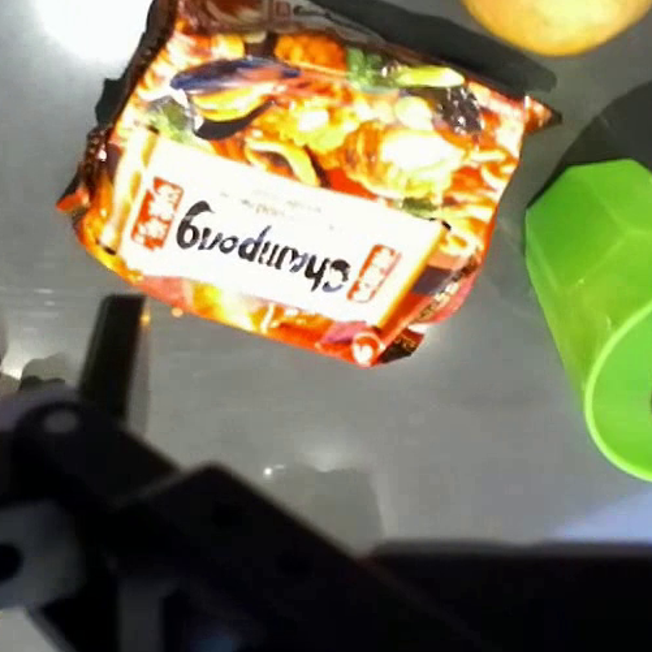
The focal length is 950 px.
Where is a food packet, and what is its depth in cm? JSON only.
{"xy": [303, 158], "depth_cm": 35.5}
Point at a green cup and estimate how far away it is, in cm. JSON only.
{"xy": [633, 251], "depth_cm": 32.6}
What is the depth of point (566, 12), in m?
0.308
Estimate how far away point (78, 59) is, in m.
0.376
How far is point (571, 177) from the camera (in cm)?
39.3
